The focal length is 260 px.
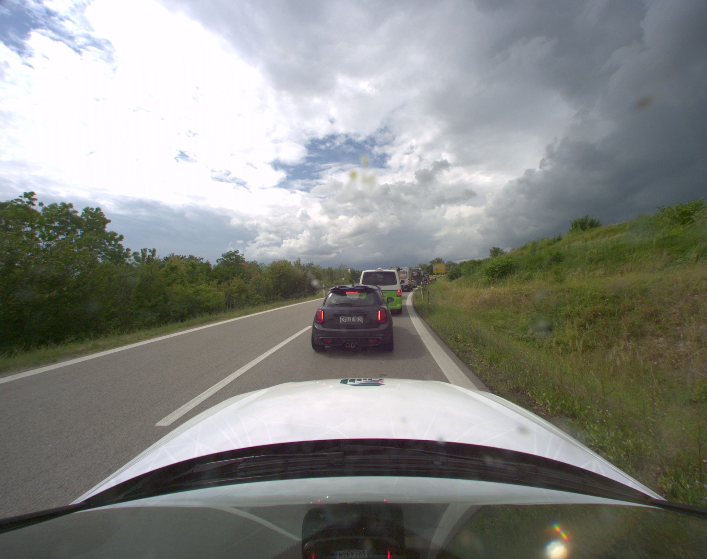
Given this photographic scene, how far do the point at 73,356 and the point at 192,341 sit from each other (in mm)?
2135

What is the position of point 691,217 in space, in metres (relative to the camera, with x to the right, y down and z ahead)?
(20.24, -3.63, 16.08)

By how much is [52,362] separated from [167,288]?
42.5 feet

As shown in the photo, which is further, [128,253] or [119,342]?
[128,253]

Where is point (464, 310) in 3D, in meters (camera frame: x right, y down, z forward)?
(5.37, 1.61, 13.43)

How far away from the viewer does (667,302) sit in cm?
598

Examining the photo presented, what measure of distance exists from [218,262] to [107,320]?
6627cm

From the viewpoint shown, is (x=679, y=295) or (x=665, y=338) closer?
(x=665, y=338)

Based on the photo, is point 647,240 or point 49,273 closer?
point 49,273

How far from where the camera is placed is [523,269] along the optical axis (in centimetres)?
2173

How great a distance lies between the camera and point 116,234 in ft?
59.4

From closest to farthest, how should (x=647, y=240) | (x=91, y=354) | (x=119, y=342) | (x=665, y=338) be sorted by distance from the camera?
(x=665, y=338), (x=91, y=354), (x=119, y=342), (x=647, y=240)

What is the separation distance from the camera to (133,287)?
15603 mm

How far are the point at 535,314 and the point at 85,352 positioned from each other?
1109cm

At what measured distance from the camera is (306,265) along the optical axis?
109 feet

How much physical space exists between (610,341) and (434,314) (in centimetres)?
511

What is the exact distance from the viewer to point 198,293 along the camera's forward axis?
16.9 metres

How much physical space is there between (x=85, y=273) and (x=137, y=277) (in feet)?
11.7

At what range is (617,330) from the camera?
20.4 feet

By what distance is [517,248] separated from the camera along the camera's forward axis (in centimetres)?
3972

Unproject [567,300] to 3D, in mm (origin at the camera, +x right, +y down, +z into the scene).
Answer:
(6678, 711, 8453)

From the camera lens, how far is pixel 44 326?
920cm

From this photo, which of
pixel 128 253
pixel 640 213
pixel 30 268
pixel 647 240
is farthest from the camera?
pixel 640 213
